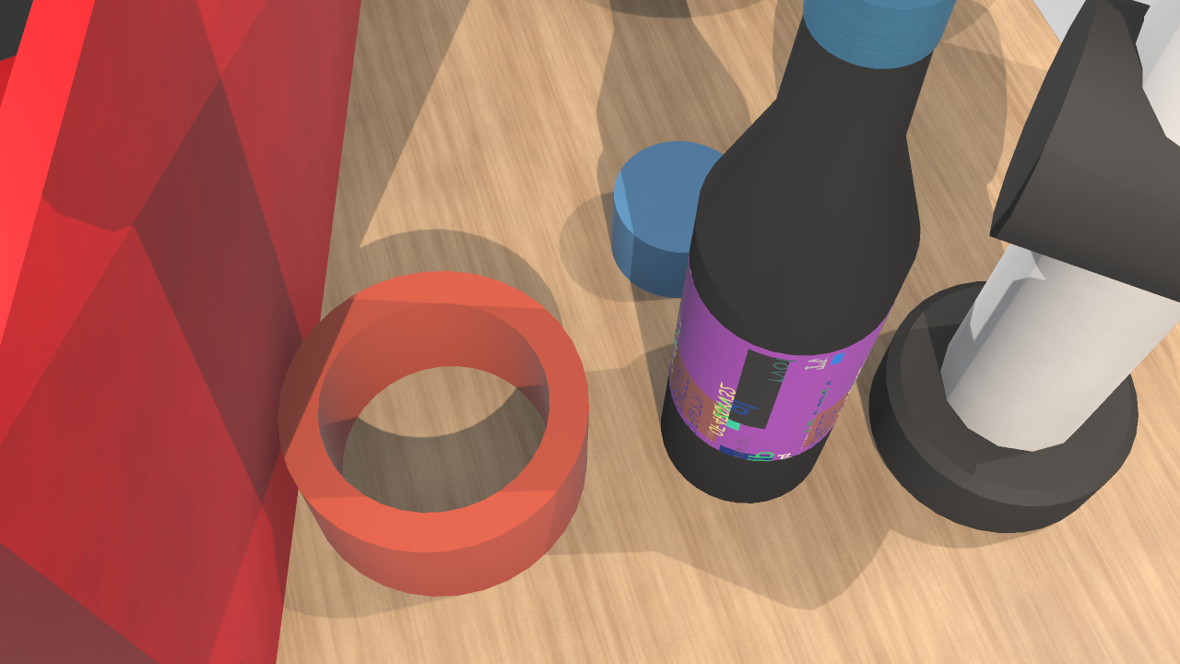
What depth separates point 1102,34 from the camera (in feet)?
0.903

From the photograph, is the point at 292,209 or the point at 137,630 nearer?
the point at 137,630

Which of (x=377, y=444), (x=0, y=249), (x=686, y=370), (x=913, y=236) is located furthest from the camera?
(x=377, y=444)

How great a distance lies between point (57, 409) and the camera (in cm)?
22.4

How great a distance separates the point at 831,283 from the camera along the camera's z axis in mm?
295

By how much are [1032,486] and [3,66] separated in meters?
0.450

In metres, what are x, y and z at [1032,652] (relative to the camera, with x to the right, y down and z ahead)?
(0.150, 0.109, 0.399)

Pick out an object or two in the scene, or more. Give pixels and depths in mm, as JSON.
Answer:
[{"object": "cylinder", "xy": [658, 213], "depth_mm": 442}]

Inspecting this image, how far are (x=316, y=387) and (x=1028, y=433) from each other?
0.235 meters

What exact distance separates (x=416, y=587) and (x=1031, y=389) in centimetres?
21.0

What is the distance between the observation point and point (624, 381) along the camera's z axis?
0.445 m

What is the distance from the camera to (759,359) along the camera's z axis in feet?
1.076

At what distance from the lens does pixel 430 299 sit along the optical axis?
0.405m

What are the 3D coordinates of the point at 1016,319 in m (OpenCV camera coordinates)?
(0.126, -0.004, 0.347)

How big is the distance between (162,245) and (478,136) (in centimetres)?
23.5

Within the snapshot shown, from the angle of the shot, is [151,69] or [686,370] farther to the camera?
[686,370]

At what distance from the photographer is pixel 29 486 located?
212mm

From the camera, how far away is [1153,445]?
0.436 meters
